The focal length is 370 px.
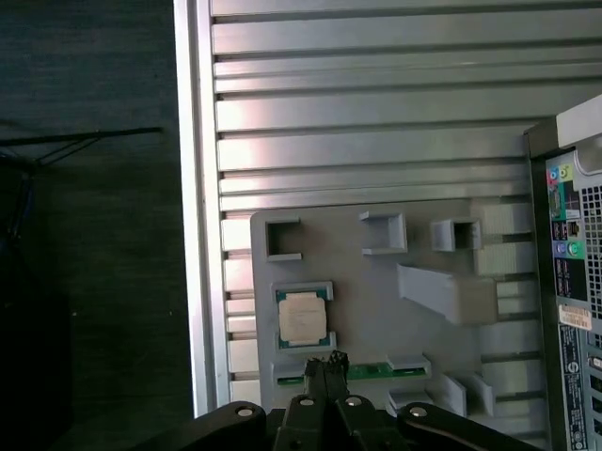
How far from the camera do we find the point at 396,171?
37.5 cm

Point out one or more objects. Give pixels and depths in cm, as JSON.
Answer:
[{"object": "green memory stick", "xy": [376, 369], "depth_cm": 34.9}, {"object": "cpu", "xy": [301, 317], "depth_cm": 34.7}]

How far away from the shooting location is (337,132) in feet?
1.232

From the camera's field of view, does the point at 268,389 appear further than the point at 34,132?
No

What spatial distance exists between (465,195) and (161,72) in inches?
45.71

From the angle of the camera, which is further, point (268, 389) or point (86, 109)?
point (86, 109)

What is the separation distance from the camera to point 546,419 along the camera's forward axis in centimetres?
36.1

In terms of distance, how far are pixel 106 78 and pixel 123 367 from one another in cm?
94.8

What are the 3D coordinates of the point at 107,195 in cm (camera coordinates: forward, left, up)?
(120.5, 62.5, 11.3)

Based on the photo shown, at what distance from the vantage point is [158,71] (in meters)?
1.224

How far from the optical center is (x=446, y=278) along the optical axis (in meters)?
0.240

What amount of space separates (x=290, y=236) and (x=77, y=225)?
1.098 metres

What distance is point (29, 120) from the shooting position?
48.08 inches

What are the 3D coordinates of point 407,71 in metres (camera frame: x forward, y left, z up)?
(0.377, -0.110, 0.162)

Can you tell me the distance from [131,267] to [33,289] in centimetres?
31.1

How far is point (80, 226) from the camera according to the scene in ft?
3.938

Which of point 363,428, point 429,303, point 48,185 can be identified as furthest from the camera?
point 48,185

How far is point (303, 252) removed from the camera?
365mm
